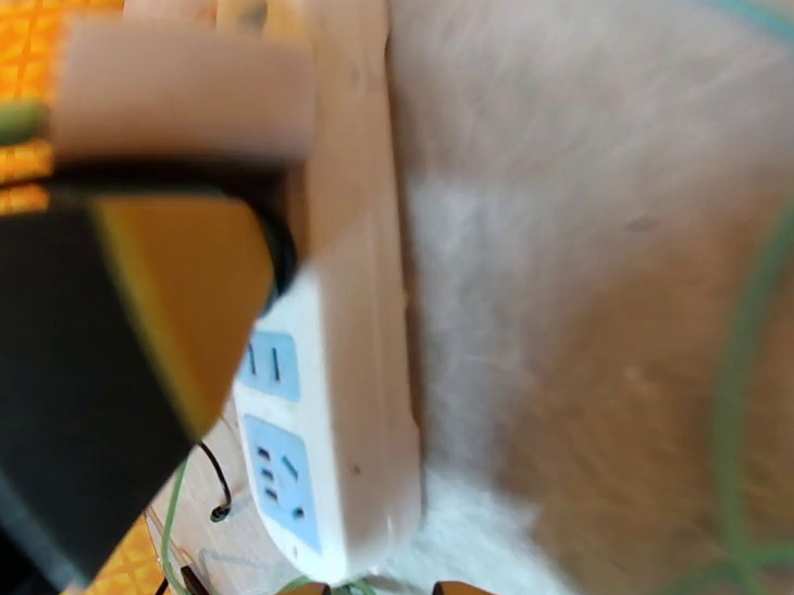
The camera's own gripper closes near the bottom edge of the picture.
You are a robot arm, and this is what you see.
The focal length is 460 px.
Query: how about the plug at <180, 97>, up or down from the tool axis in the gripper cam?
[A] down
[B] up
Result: [B] up
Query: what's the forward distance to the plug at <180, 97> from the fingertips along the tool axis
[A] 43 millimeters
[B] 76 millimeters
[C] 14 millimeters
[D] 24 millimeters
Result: [C] 14 millimeters
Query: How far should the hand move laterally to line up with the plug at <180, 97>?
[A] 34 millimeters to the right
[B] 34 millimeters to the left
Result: [B] 34 millimeters to the left
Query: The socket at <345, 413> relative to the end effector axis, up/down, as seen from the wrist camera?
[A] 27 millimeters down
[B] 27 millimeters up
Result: [B] 27 millimeters up
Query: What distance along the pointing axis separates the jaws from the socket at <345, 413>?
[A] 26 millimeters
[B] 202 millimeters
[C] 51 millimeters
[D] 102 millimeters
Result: [A] 26 millimeters
